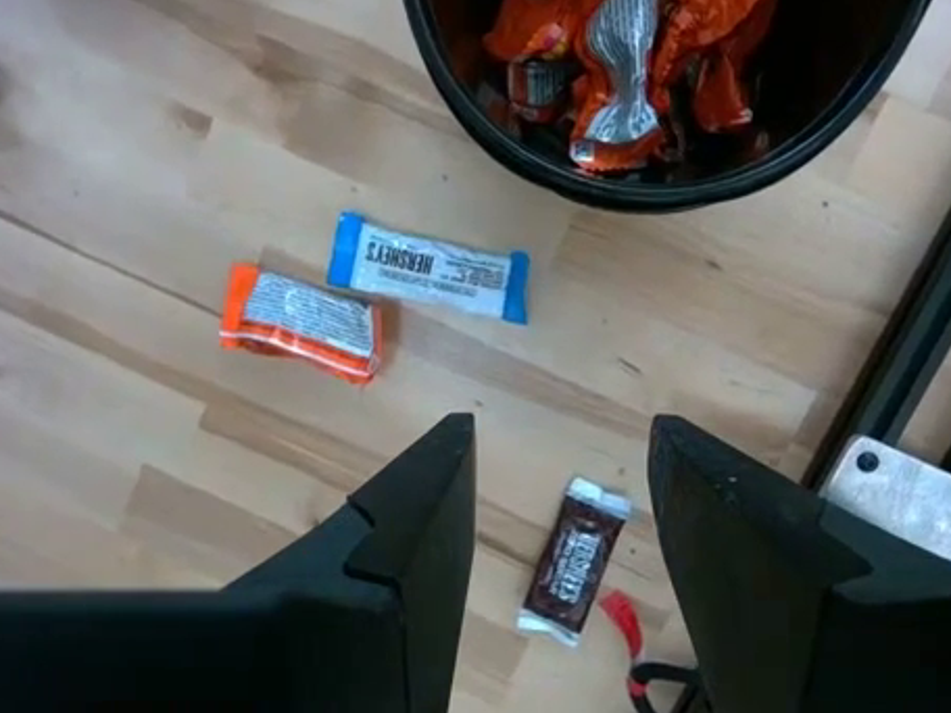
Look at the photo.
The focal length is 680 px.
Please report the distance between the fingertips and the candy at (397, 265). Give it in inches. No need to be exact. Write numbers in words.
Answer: Eight inches.
